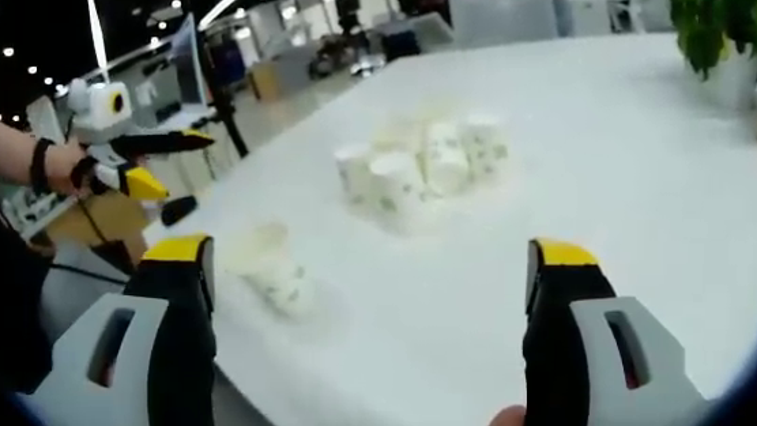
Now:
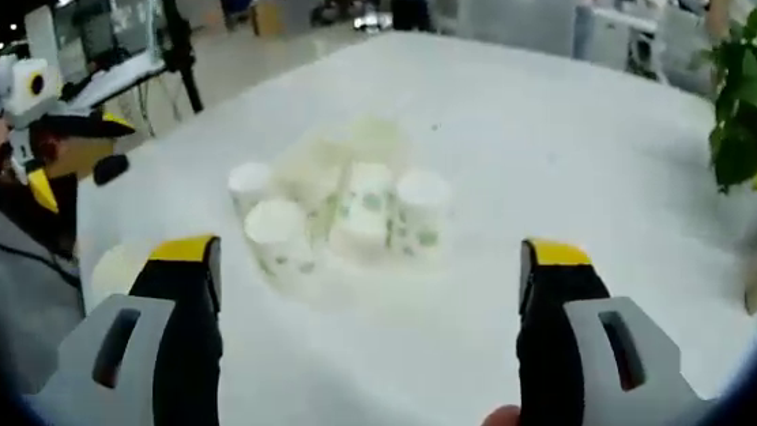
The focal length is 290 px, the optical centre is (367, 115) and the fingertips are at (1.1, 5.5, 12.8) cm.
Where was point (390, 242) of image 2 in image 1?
[471, 171]
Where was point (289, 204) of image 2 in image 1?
[396, 153]
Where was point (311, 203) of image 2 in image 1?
[410, 152]
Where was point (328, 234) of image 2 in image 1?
[426, 176]
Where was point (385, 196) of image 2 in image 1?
[459, 139]
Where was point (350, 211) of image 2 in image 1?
[438, 152]
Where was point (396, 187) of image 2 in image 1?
[467, 120]
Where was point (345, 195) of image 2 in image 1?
[429, 147]
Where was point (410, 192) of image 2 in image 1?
[478, 120]
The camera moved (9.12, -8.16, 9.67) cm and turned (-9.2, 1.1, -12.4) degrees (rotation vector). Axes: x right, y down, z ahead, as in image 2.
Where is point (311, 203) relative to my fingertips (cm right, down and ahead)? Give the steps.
In image 1: (410, 152)
Lens distortion: small
Corrected for the turn = (410, 152) rotated by (9.2, -1.1, 12.4) degrees = (400, 113)
Disparity in y = 113 - 203 = -90 px
Pixels from centre = 113 - 115 = -2 px
Depth = (focal length × move down - pixels from centre × move ahead) / disparity = (290 × (-8.16) - (-2) × 9.67) / (-90) = (-2366.4 - (-19.34)) / (-90) = -2347.06 / (-90) = 26.1 cm
Right of the camera ≈ -5.3 cm
Down from the camera ≈ 8.3 cm
From the fingertips = (right, down, depth) - fingertips = (-5.3, 8.3, 26.1) - (1.1, 5.5, 12.8) = (-6.4, 2.8, 13.3) cm
Between the fingers? no
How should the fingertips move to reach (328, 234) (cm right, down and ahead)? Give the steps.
In image 1: (426, 176)
Lens distortion: small
Corrected for the turn = (426, 176) rotated by (9.2, -1.1, 12.4) degrees = (410, 139)
Disparity in y = 139 - 234 = -95 px
Pixels from centre = 139 - 115 = 24 px
Depth = (focal length × move down - pixels from centre × move ahead) / disparity = (290 × (-8.16) - 24 × 9.67) / (-95) = (-2366.4 - 232.08) / (-95) = -2598.48 / (-95) = 27.4 cm
Right of the camera ≈ -3.9 cm
Down from the camera ≈ 12.1 cm
From the fingertips = (right, down, depth) - fingertips = (-3.9, 12.1, 27.4) - (1.1, 5.5, 12.8) = (-5.0, 6.6, 14.6) cm
Between the fingers? no
